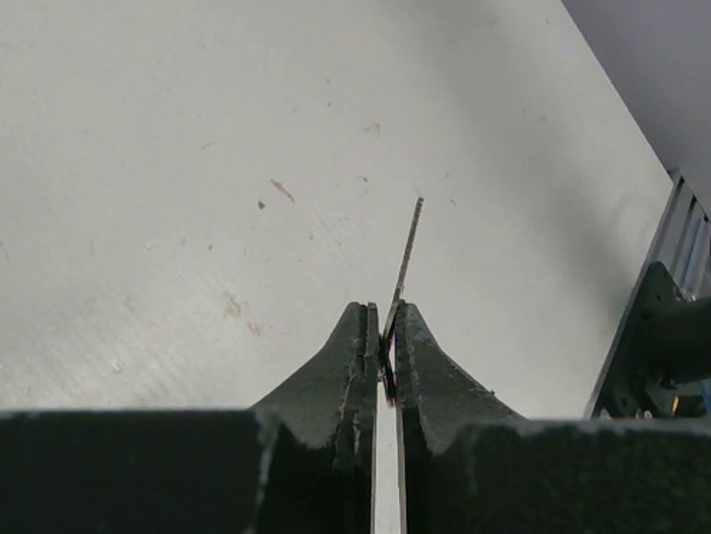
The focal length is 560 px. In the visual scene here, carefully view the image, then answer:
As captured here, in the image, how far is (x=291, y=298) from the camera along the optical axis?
0.861ft

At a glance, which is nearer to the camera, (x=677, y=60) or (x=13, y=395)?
(x=13, y=395)

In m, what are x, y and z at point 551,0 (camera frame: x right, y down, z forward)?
(0.210, -0.285, 0.577)

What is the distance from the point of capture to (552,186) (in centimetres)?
44.6

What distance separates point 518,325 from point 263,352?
0.606 ft

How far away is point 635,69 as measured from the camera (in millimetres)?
628

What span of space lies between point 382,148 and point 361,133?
0.02 m

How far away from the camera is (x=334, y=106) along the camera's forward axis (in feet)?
1.05

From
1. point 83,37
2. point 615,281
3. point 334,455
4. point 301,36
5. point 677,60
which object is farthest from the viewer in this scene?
point 677,60

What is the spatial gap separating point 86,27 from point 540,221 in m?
0.32

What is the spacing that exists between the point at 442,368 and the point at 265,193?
0.19 metres

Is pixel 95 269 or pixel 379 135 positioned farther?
pixel 379 135

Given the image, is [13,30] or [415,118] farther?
[415,118]

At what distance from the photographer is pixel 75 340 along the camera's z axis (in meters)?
0.20

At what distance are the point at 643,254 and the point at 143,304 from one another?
45.8cm

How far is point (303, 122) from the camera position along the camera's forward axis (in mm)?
303

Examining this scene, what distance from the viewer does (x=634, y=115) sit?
65.5cm

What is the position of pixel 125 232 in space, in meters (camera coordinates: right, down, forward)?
(-0.091, -0.014, 0.226)

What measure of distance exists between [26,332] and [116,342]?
0.095 feet

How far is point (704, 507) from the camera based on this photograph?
3.0cm

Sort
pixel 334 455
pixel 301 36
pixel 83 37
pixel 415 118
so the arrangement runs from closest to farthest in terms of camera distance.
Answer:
pixel 334 455
pixel 83 37
pixel 301 36
pixel 415 118

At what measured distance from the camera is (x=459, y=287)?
0.34m

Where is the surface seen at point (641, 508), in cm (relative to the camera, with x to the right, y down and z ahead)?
(1.6, 1.3, 3.0)
